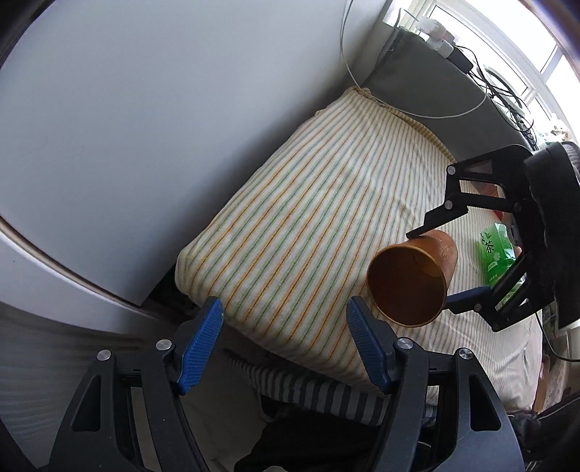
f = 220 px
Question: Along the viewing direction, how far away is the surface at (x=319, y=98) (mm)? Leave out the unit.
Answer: 349

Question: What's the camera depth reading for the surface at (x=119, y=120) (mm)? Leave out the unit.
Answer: 95

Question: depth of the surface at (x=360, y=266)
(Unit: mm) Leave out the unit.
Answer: 194

